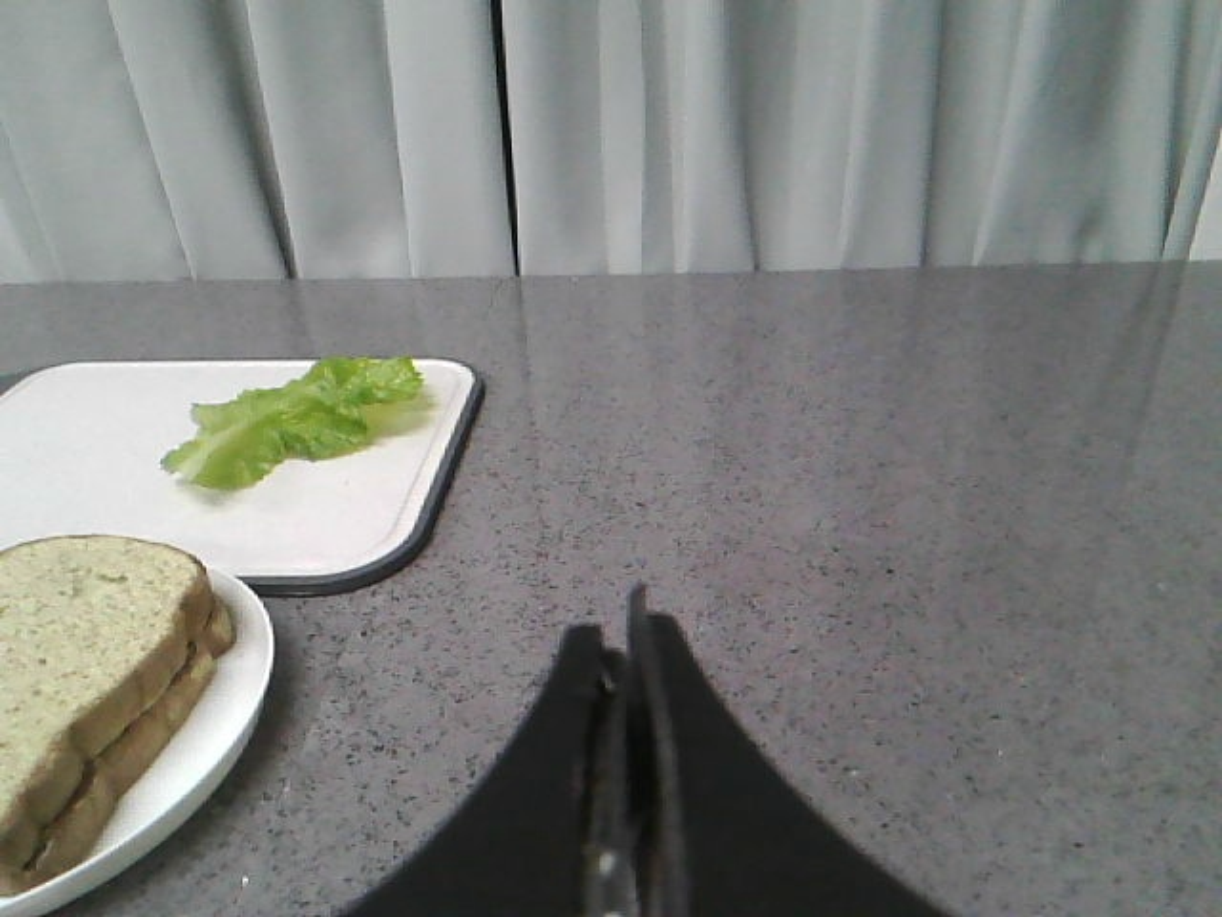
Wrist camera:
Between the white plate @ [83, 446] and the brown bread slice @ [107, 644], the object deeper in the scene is the white plate.
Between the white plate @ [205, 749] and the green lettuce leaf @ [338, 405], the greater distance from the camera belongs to the green lettuce leaf.
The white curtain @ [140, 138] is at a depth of 30 inches.
